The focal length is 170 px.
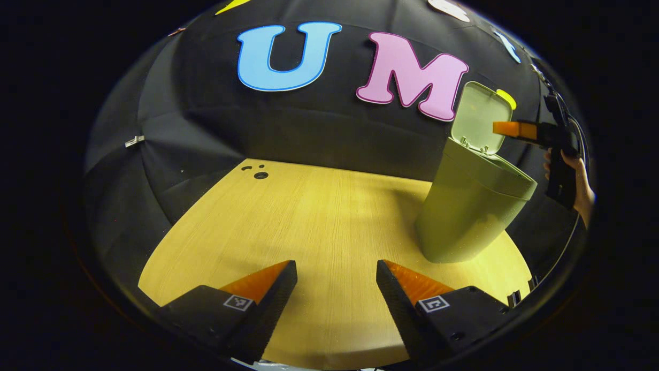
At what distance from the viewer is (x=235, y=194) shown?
1.644 ft

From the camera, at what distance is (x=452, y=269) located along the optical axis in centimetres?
30.6

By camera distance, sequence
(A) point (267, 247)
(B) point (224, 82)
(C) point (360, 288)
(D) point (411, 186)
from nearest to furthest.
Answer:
(C) point (360, 288) < (A) point (267, 247) < (B) point (224, 82) < (D) point (411, 186)

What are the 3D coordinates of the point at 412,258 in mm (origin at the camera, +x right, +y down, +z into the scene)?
(203, 205, 351)

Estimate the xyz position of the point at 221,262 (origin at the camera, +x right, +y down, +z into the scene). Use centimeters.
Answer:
(-23.7, 18.8, 28.3)

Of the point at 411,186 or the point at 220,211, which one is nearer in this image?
the point at 220,211

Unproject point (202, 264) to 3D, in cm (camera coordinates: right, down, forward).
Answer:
(-28.2, 19.5, 26.1)

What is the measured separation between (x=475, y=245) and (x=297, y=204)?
499 mm

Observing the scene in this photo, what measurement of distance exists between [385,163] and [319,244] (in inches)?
17.18

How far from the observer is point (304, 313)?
8.66 inches

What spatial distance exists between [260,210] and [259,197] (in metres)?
0.062

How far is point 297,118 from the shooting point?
1.742ft

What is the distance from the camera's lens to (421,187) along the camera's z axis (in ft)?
2.186

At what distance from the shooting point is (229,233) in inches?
14.17

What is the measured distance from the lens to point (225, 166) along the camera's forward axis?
662 millimetres

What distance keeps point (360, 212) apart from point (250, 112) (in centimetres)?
53.4

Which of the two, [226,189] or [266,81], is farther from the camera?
[226,189]

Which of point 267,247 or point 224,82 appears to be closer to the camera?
point 267,247

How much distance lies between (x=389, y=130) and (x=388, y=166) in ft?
0.562

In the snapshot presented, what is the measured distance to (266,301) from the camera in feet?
0.257

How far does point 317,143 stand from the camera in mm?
598

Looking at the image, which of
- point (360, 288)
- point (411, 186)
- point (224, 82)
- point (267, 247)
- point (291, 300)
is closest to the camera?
point (291, 300)

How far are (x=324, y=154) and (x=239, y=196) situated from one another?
347 mm
